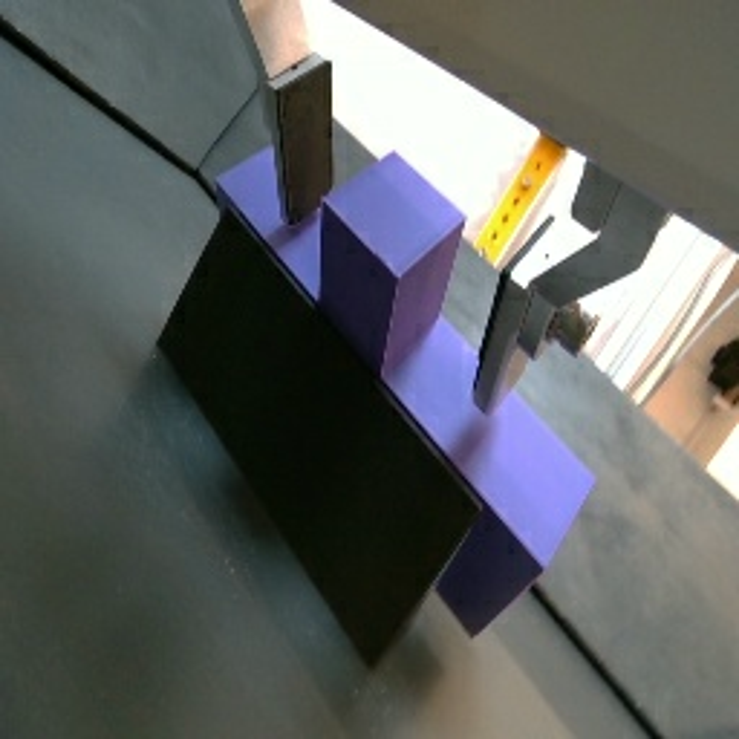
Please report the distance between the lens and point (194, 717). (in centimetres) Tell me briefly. Roughly 8.3 cm from the viewpoint.
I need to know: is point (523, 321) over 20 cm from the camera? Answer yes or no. No.
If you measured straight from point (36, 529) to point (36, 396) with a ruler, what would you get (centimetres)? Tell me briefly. Straight line: 3.4 cm.
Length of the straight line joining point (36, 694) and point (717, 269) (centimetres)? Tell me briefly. ~62.4 cm
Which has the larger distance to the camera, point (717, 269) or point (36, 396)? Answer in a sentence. I'd go with point (717, 269).
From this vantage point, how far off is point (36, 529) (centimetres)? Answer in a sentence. It's 8.6 cm away.
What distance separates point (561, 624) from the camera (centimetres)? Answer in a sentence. I'd estimate 31.9 cm.
